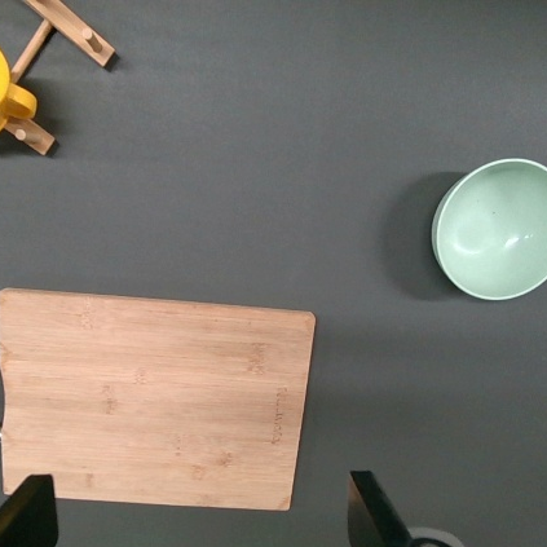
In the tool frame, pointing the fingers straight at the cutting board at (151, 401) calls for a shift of 8.2 cm left and 6.5 cm down.
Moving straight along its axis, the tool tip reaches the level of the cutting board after 38.2 cm.
